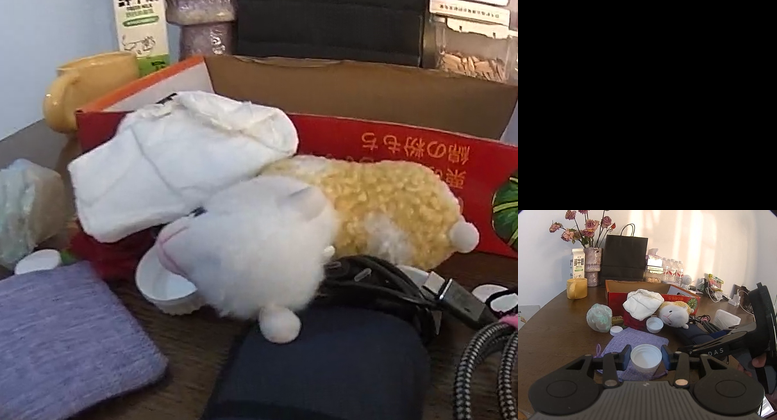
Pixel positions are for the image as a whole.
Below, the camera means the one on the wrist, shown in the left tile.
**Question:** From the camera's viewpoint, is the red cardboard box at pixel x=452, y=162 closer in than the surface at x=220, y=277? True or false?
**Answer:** false

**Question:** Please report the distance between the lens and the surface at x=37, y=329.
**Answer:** The depth is 7.5 inches.

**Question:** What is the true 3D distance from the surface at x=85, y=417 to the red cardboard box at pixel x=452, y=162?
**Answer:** My estimate is 8.6 inches.

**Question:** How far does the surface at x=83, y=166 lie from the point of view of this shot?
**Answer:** That's 9.7 inches.

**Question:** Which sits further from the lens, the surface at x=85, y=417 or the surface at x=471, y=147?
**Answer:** Probably the surface at x=471, y=147.

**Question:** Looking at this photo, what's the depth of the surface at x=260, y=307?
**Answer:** About 6.4 inches from the camera.

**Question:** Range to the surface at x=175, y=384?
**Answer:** Somewhere near 7.1 inches.

